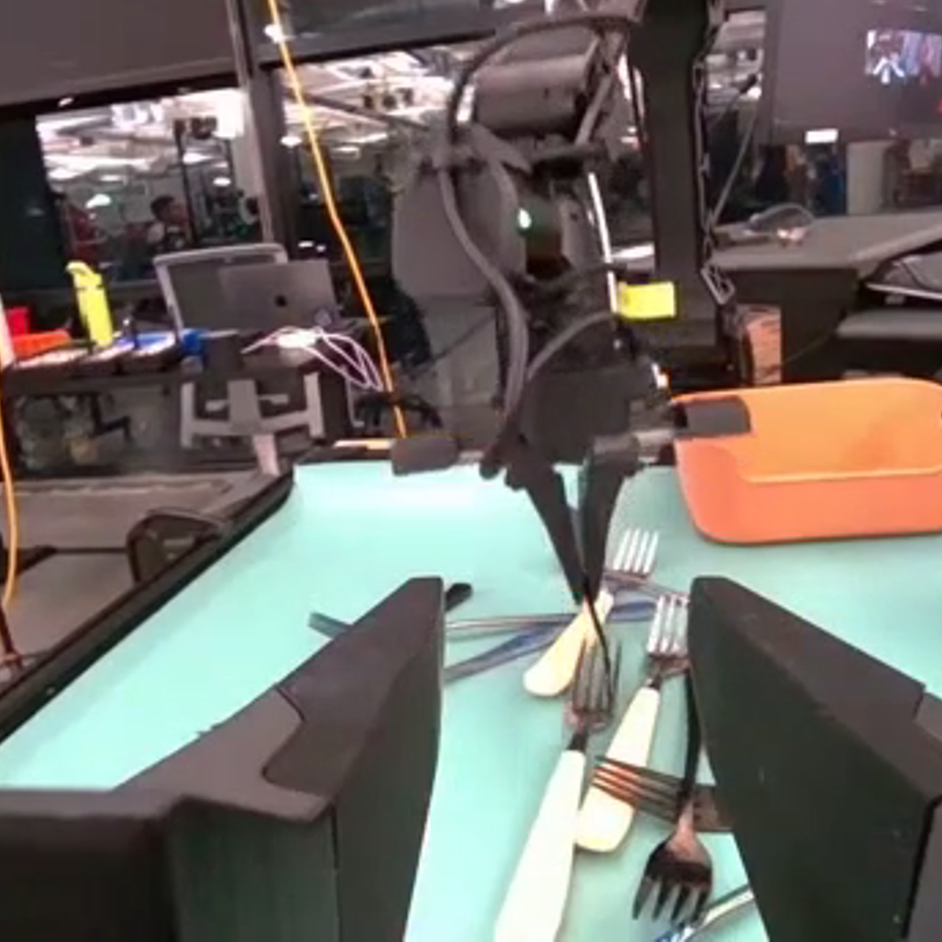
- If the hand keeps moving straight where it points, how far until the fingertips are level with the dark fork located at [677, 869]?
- approximately 0.158 meters
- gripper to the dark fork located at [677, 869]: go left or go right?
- right
